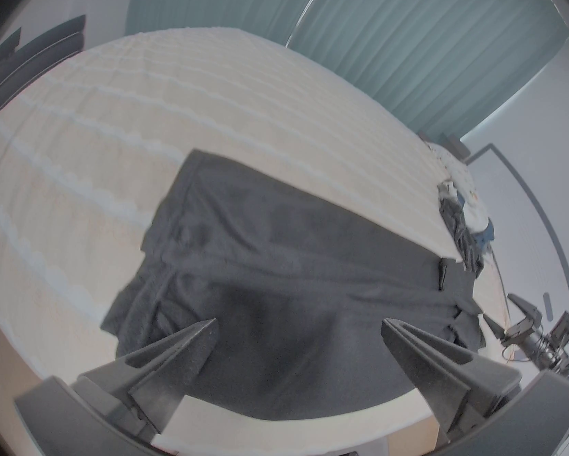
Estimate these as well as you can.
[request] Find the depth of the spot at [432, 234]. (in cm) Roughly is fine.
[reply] 33 centimetres.
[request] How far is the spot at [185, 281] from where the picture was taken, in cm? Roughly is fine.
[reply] 11 centimetres.
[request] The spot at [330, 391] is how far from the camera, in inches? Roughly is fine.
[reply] 4 inches.
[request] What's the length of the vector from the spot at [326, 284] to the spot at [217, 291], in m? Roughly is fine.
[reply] 0.09 metres.
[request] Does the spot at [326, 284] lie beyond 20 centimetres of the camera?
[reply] No.
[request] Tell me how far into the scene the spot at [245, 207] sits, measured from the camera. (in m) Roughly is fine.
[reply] 0.15 metres.
